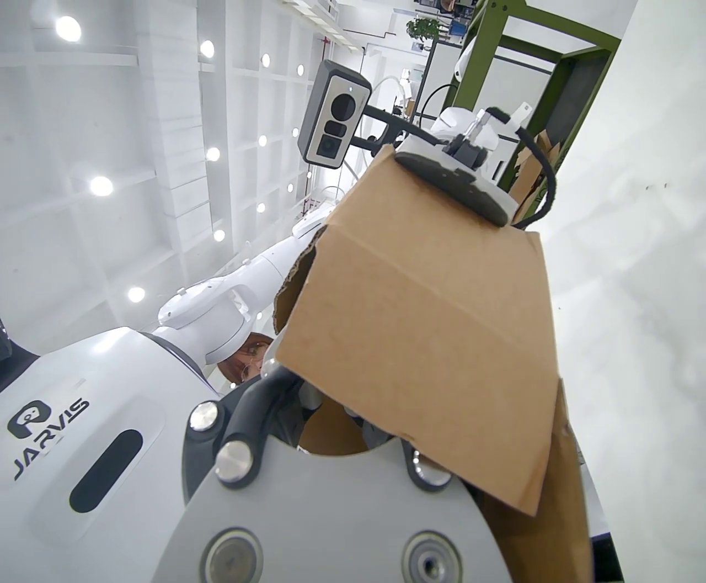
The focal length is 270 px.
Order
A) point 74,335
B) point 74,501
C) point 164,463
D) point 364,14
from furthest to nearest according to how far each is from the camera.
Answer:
point 364,14 → point 74,335 → point 164,463 → point 74,501

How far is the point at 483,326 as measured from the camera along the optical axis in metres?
0.075

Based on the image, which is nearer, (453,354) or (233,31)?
(453,354)

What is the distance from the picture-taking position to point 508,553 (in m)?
0.057

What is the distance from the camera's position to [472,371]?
6.9cm

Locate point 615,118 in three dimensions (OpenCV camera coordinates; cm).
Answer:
(36.3, -21.6, 31.4)

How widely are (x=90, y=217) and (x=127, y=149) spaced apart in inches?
37.57

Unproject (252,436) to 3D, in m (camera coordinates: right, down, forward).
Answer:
(-0.022, 0.037, 0.061)

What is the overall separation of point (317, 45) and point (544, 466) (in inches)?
286.73

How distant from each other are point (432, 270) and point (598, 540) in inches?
26.62

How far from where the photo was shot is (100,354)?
27.4 centimetres

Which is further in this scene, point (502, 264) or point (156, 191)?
point (156, 191)

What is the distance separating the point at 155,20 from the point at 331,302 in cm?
448.1

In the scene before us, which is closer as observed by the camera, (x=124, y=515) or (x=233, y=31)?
(x=124, y=515)

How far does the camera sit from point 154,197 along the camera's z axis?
363.1 centimetres

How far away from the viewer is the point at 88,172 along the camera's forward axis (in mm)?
2803

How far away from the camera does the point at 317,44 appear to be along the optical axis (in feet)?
17.408

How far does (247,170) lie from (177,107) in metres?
1.491

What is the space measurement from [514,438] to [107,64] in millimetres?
4353

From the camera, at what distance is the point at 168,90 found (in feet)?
10.333

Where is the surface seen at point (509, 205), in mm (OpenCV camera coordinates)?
(71, -32, 111)

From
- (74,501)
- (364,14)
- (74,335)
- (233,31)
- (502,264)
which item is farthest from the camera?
(364,14)

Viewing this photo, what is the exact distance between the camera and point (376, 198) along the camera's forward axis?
0.294 ft
